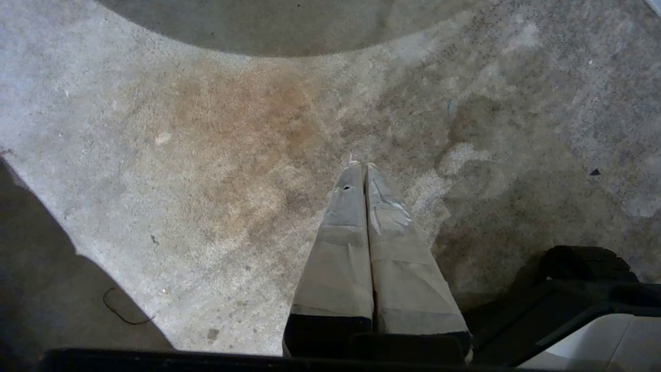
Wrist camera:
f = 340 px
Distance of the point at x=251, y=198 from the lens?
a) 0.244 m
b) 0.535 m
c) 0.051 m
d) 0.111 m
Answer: b) 0.535 m
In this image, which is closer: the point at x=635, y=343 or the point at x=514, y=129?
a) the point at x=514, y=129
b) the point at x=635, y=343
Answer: b) the point at x=635, y=343
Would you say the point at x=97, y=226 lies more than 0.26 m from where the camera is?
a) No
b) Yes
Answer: b) Yes
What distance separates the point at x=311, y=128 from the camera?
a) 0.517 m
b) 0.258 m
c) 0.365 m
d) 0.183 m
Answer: a) 0.517 m
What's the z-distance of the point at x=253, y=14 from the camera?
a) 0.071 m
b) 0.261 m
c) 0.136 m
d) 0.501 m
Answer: d) 0.501 m
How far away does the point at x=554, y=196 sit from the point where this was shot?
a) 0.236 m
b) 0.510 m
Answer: b) 0.510 m
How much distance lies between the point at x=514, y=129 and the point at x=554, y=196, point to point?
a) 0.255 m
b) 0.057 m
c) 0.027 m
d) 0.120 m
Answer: d) 0.120 m
